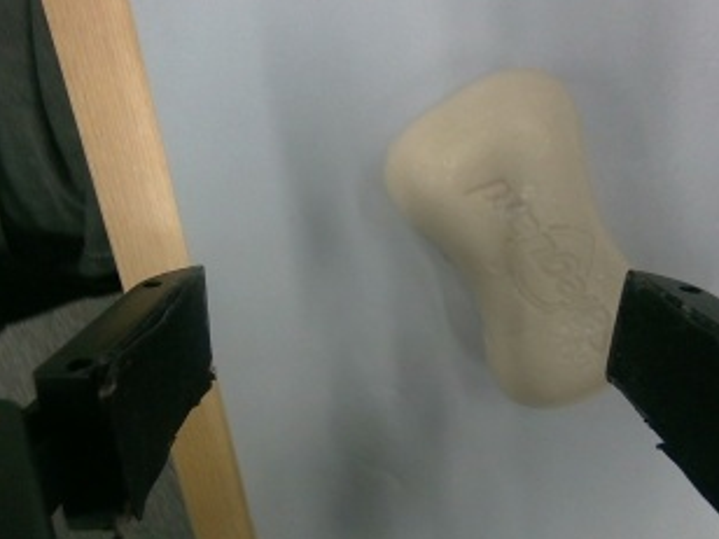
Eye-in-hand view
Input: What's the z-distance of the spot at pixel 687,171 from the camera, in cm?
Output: 15.2 cm
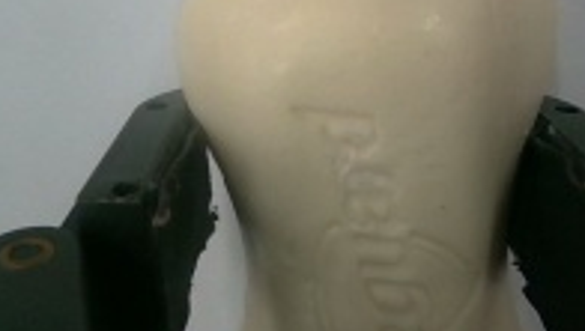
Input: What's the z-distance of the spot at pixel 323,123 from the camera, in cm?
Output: 6.6 cm
